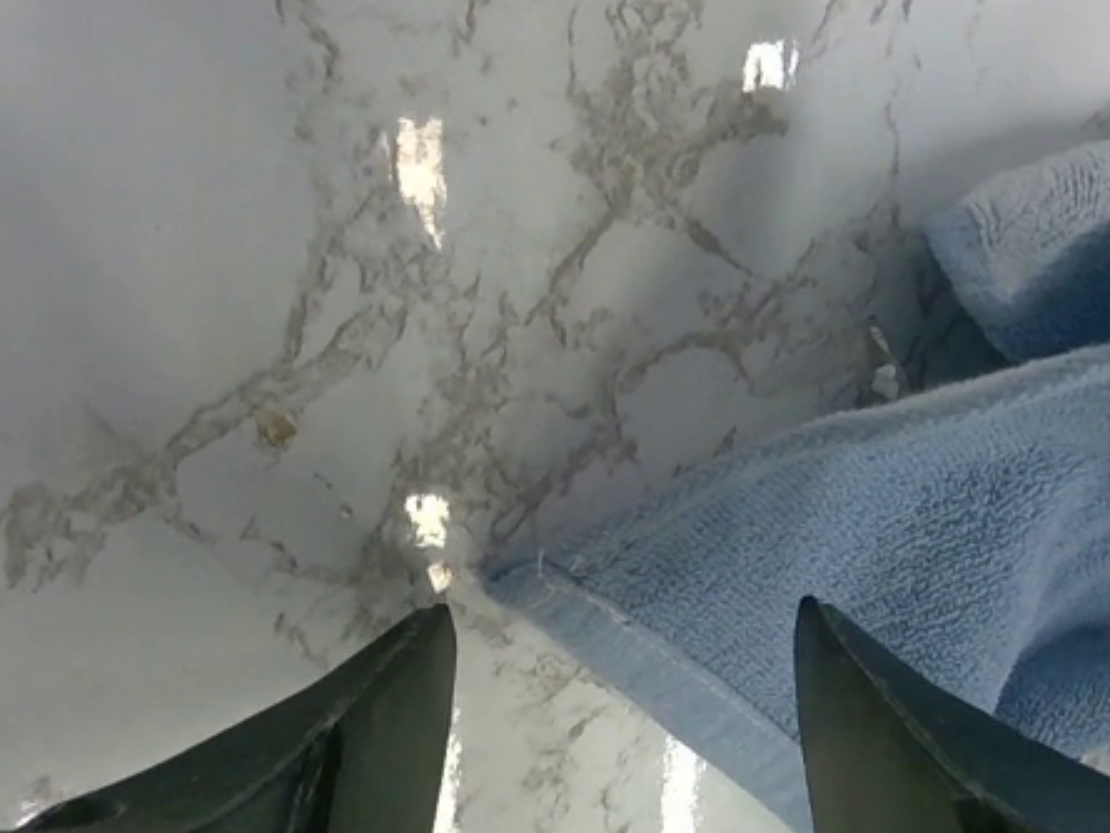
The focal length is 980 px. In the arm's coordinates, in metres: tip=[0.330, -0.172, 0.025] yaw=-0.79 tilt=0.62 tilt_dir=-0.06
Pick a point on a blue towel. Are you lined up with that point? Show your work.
Blue towel: pixel (1101, 534)
Where the gripper would land if it went straight down: (583, 590)
Error right in the picture ≈ 0.098 m
Error up in the picture ≈ -0.005 m (measured in the arm's xy plane; from this camera angle, the point appears above the landing spot)
Picture right, in the arm's axes = (cos(yaw), sin(yaw)) = (cos(-0.79), sin(-0.79)) = (0.704, -0.710)
Picture up, in the arm's axes = (-sin(yaw), cos(yaw)) = (0.710, 0.704)
Move = error right × picture right + error up × picture up = 0.098 × (0.704, -0.710) + (-0.005) × (0.710, 0.704) = (0.065, -0.073) m
Target = tip + move = (0.330, -0.172) + (0.065, -0.073) = (0.395, -0.245) m
Length of the move = √(0.065² + (-0.073)²) = 0.098 m
Lined up (within 0.02 m)? 0.098 ≥ 0.02, so no
